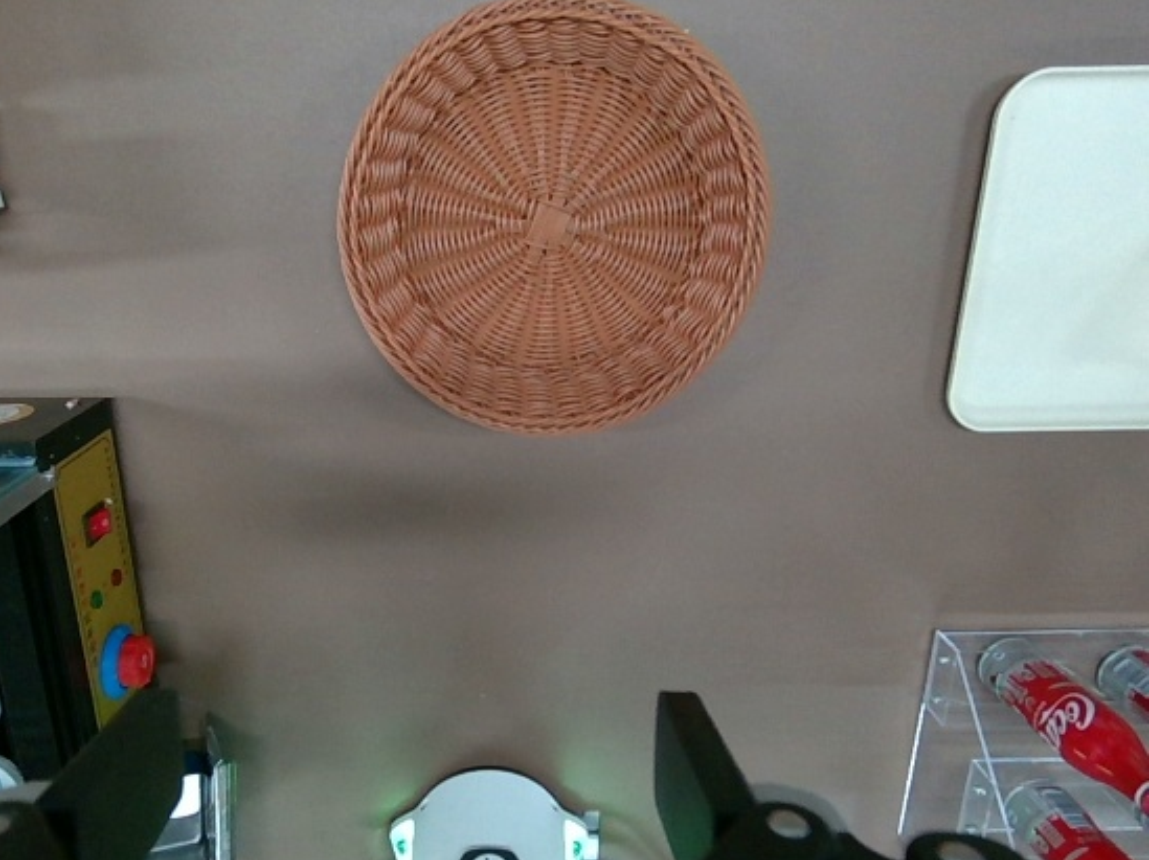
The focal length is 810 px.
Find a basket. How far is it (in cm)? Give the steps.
Location: (555, 183)
Edges: (340, 212), (767, 212)
Size in pixels = 767 - 340 = 427 px
Actual size: about 28.8 cm
Distance from the camera = focal length * actual size / size in pixels = 810 * 28.8 / 427 = 54.6 cm
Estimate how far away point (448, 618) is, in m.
0.712
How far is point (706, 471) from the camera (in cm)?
66.7
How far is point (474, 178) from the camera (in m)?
0.584
